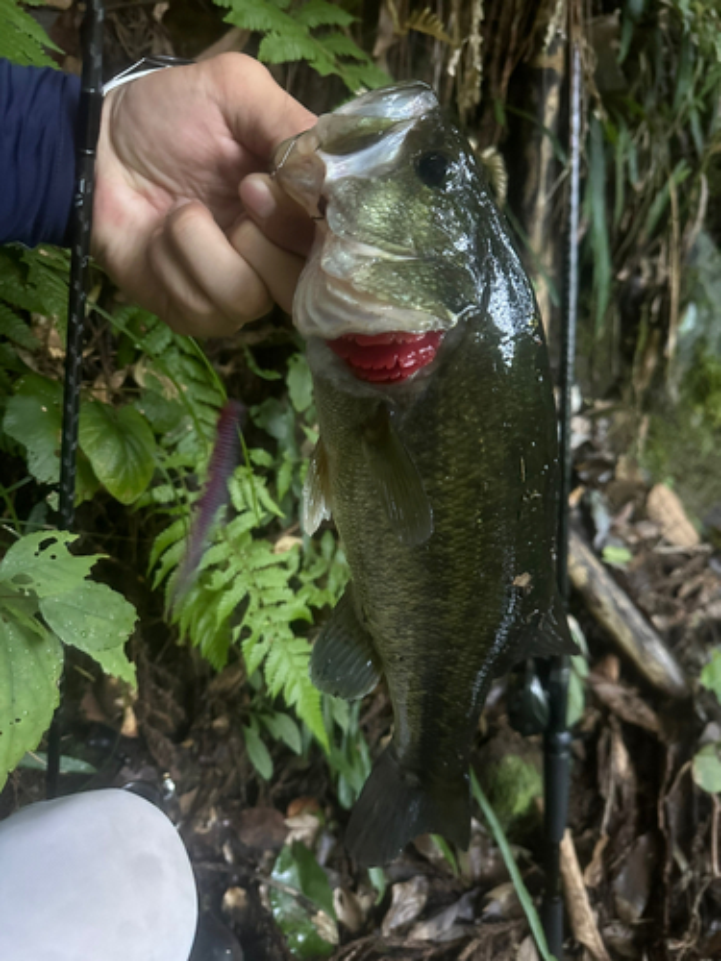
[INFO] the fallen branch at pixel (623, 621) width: 2.2 cm
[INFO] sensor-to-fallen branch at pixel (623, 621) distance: 51.2 cm
